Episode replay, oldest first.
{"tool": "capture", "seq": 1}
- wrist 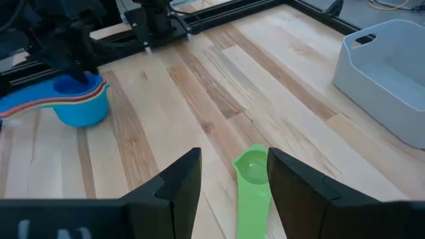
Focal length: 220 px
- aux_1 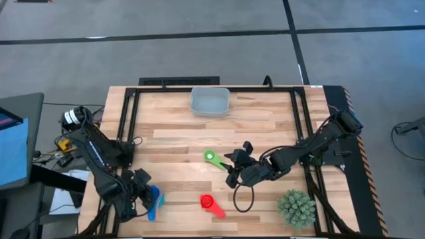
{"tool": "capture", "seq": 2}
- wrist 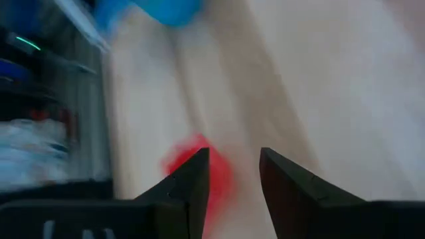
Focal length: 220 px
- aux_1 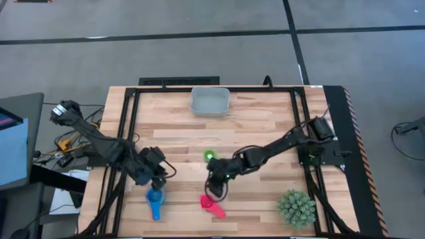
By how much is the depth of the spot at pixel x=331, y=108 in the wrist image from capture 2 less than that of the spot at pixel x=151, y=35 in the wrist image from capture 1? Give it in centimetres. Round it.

35 centimeters

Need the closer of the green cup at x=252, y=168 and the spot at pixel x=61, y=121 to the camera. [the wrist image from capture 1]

the green cup at x=252, y=168

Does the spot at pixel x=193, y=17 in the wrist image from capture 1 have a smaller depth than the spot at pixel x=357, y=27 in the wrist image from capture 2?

no

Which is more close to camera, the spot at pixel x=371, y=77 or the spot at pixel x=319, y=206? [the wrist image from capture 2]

the spot at pixel x=319, y=206

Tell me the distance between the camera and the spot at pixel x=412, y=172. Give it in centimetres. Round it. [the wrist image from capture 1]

28 centimeters

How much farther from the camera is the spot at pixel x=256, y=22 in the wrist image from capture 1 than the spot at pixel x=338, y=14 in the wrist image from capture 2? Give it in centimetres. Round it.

39 centimeters

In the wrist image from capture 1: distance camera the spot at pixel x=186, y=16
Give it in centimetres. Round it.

57 centimeters

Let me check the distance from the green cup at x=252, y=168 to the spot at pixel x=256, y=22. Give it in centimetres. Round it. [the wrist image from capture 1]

43 centimeters

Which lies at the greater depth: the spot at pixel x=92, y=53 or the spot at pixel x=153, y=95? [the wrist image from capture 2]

the spot at pixel x=92, y=53

